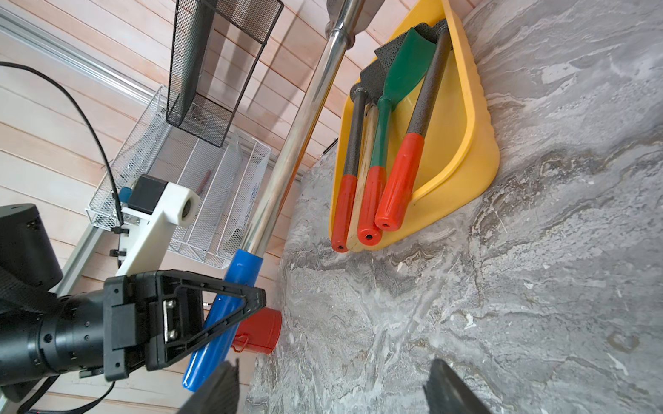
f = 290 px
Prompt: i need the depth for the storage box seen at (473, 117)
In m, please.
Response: 0.266 metres

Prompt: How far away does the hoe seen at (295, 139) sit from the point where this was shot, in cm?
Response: 26.8 centimetres

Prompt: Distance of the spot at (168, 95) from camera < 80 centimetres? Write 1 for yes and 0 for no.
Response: 1

